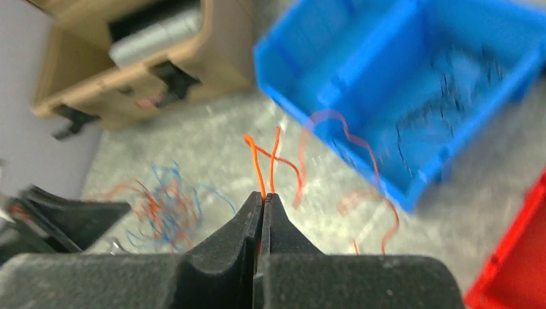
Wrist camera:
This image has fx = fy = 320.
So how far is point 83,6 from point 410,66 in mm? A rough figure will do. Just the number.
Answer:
650
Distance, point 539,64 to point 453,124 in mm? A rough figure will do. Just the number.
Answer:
116
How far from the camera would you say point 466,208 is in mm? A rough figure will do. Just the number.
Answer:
386
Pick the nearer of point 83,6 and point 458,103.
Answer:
point 458,103
